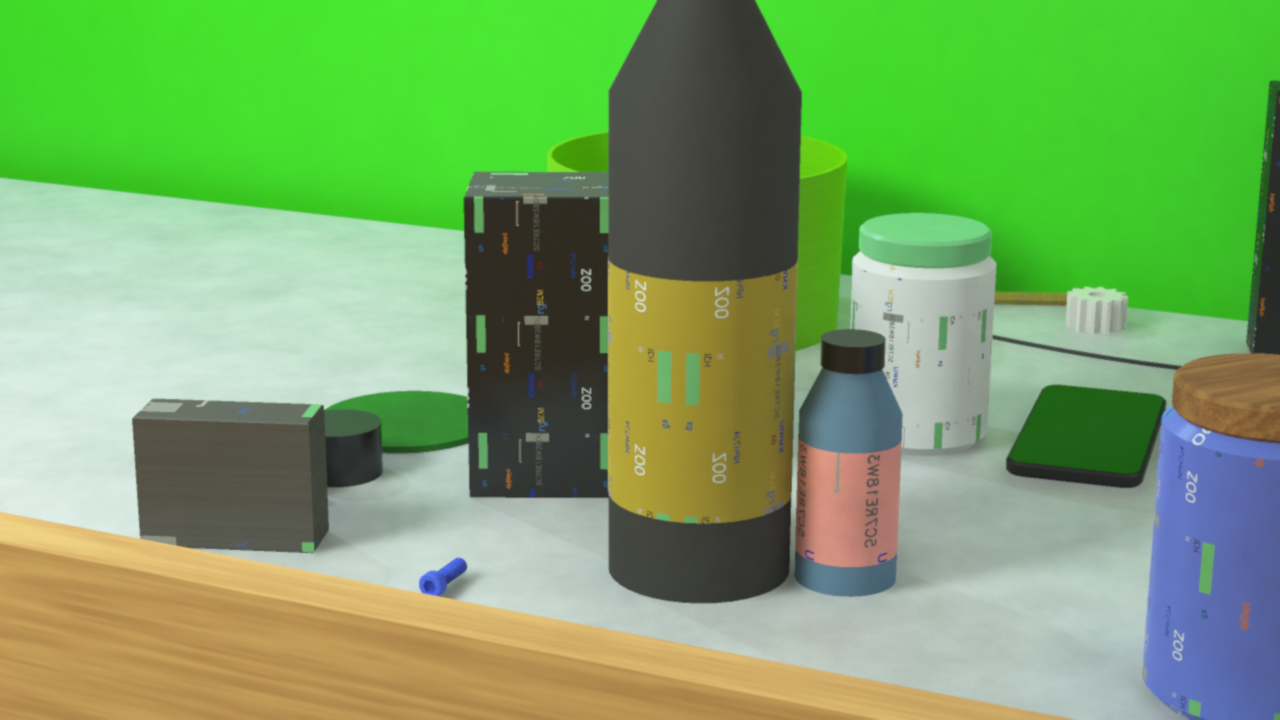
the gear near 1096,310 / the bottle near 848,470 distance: 49.6 cm
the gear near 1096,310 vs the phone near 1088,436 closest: the phone
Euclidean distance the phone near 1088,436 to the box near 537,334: 32.6 cm
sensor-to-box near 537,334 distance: 110.9 cm
